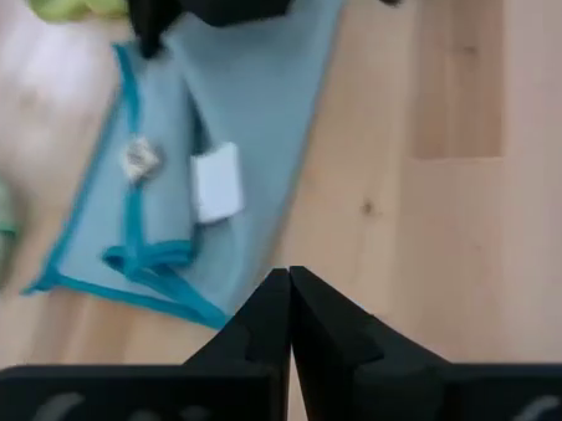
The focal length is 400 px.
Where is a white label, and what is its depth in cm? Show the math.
Position in the image: (216, 184)
Edges: (191, 185), (241, 180)
Apparent span = √((241 − 191)² + (185 − 180)²) = 50 px
Physical span ≈ 2.9 cm
Depth = focal length × physical span / apparent span = 400 × 2.9 / 50 = 23.2 cm
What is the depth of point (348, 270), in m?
0.186
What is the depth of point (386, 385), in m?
0.047
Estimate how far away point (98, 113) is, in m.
0.310
